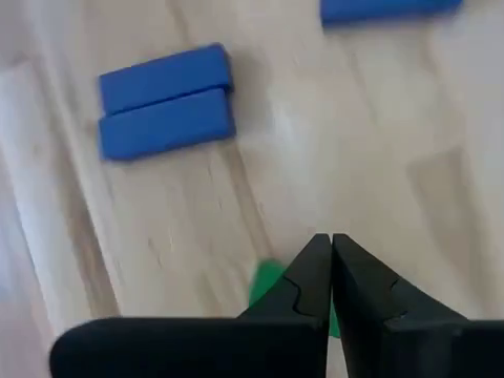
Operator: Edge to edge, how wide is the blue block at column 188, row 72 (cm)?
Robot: 2.3 centimetres
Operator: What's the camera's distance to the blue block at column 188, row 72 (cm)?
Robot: 18.5 centimetres
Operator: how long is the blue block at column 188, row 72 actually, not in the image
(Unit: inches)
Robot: 3.0 inches
